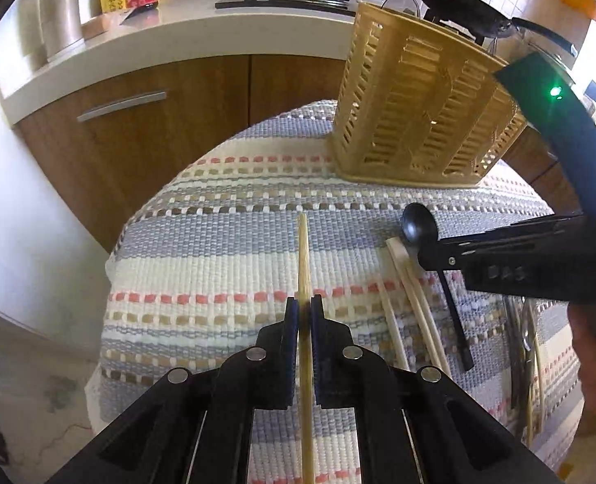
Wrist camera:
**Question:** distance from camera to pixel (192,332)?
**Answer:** 14.0 centimeters.

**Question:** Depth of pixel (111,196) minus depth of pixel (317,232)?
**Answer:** 17.8 centimeters.

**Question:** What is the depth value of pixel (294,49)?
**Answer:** 21.3 centimeters.

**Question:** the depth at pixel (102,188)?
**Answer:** 33.8 centimeters.

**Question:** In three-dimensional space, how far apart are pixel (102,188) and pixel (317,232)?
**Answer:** 40.2 centimeters.

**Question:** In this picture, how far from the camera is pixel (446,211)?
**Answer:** 21.0 centimeters.

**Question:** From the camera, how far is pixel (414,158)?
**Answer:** 18.9 centimeters.

